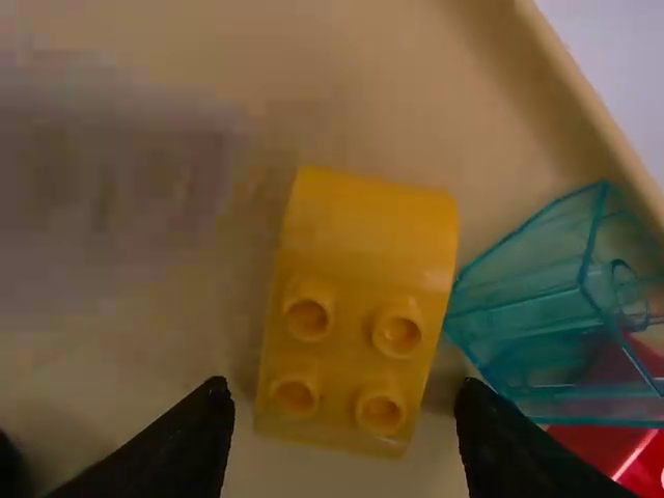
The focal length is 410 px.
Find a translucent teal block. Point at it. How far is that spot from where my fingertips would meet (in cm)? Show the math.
Where the fingertips would meet: at (343, 400), depth ≈ 9.5 cm
Translucent teal block: at (550, 312), depth ≈ 8.0 cm
Forward = object depth − fingertip depth = 8.0 − 9.5 = -1.5 cm
Right of the fingertips ≈ 4.1 cm
Down from the fingertips ≈ -2.3 cm
Straight-line distance = √(forward² + right² + down²) = √((-1.5)² + 4.1² + (-2.3)²) = 4.9 cm
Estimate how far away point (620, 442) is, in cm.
7.7
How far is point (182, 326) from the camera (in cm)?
9.8
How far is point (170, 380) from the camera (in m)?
0.102
